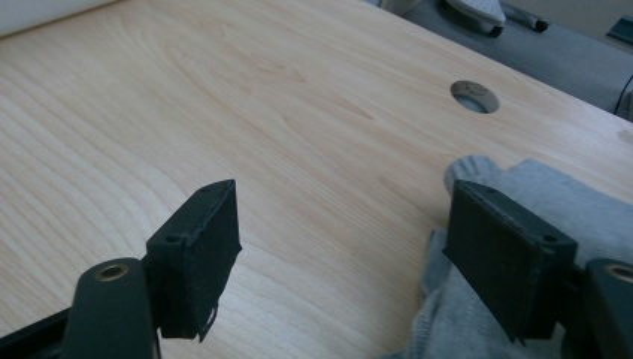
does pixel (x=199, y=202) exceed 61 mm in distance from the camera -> Yes
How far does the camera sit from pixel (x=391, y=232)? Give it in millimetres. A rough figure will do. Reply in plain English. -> The camera is 214 mm from pixel (x=391, y=232).
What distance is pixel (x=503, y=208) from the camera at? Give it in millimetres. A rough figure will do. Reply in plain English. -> Somewhere near 78 mm.
